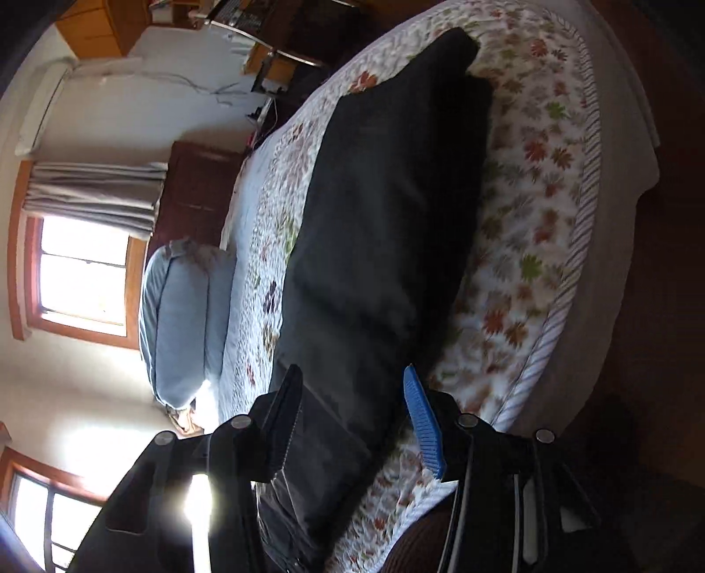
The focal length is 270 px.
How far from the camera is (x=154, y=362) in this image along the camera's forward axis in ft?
3.224

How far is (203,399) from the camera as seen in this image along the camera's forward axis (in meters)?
1.359

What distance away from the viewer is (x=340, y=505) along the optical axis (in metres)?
0.202

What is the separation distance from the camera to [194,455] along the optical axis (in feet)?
0.207

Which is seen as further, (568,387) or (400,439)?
(400,439)

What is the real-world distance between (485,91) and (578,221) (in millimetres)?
104

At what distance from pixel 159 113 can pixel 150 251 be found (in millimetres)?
1117

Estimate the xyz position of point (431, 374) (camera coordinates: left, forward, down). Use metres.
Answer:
(-0.051, 0.167, 0.048)

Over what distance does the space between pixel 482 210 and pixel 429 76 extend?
0.097 m

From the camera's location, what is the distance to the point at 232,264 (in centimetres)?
102.1

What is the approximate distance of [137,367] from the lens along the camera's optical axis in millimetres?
1836

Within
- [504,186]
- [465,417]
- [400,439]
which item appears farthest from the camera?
[400,439]

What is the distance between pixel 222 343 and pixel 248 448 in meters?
1.141

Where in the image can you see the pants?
[388,221]

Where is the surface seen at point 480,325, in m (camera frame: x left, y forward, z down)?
(-0.074, 0.144, 0.014)

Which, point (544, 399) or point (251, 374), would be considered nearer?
point (544, 399)

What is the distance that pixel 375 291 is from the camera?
172 millimetres

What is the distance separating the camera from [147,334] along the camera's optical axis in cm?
97.9
